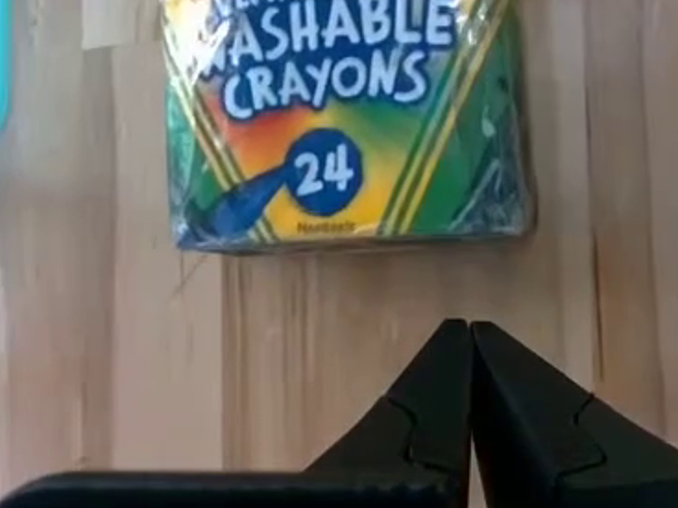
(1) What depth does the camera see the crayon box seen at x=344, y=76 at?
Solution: Depth: 10.9 cm.
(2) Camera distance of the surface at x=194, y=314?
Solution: It's about 15.3 cm away.
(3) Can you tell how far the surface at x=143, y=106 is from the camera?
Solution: The camera is 16.2 cm from the surface at x=143, y=106.
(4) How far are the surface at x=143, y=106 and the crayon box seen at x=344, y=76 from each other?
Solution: About 7.4 cm apart.
